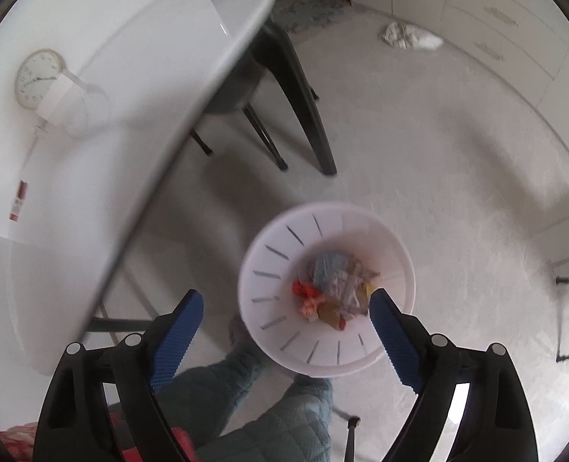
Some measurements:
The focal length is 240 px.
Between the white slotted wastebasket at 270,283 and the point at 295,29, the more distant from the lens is the point at 295,29.
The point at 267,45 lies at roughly thirty-three centimetres from the camera.
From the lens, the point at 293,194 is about ninety-two centimetres away.
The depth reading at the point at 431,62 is eighty-eight centimetres.
